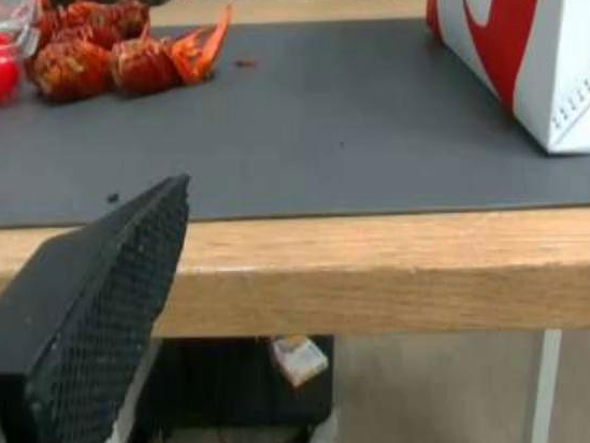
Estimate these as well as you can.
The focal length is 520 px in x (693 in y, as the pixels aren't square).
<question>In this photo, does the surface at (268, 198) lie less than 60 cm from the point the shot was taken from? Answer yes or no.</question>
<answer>Yes.</answer>
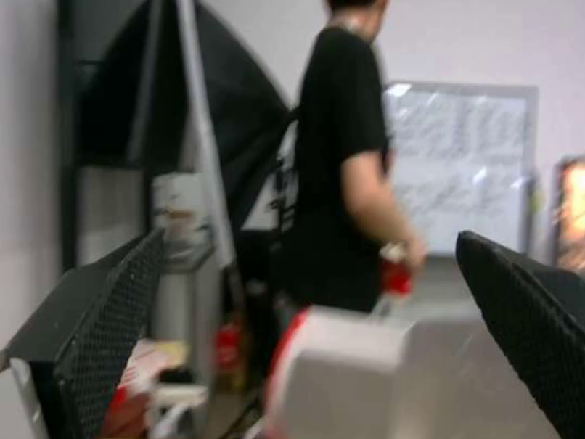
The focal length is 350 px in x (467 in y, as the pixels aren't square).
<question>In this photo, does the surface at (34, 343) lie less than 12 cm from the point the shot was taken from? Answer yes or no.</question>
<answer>Yes.</answer>
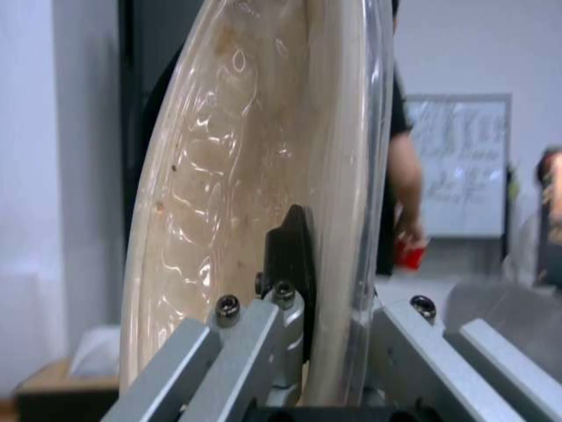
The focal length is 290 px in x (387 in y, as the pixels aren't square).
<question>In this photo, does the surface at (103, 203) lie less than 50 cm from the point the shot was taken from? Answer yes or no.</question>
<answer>No.</answer>
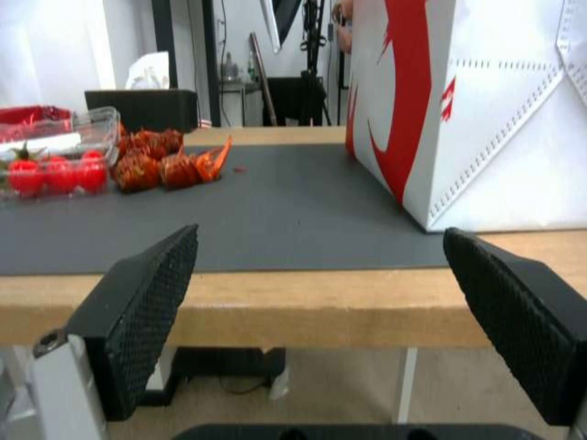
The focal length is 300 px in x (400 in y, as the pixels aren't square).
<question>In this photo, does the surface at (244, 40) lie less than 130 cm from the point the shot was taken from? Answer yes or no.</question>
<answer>No.</answer>
